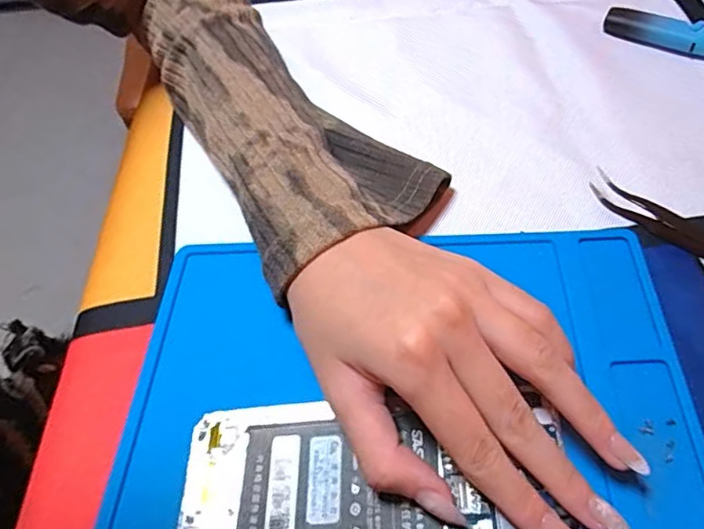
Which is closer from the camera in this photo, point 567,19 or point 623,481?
point 623,481

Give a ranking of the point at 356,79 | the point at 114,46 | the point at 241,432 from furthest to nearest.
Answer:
the point at 114,46 > the point at 356,79 > the point at 241,432

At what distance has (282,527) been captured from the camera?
21.0 centimetres

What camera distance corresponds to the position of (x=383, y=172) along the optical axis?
28.8cm

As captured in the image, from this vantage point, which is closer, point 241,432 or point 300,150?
point 241,432

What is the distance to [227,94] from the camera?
27.7cm

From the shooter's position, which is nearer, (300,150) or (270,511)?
(270,511)

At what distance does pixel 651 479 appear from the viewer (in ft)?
0.66

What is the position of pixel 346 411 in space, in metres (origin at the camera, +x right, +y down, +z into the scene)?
(0.000, 0.052, 0.207)

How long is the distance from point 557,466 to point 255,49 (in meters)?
0.25

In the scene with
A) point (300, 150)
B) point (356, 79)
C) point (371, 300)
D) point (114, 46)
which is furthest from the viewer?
point (114, 46)

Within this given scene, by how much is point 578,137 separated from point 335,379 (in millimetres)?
200

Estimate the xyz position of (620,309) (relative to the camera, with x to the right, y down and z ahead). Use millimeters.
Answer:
(123, 20, 237)

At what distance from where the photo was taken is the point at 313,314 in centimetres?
22.2

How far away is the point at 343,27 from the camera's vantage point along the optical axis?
37.8cm

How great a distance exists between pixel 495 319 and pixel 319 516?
9.4 centimetres

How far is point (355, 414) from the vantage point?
0.21 metres

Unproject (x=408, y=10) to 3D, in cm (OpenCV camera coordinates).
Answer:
(4.2, -18.7, 38.1)

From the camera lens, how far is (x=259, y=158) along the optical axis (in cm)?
25.5

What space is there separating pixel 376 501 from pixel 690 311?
160 millimetres

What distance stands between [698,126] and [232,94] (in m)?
0.26

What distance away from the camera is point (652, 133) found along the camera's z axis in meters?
0.29

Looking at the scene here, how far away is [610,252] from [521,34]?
189 mm
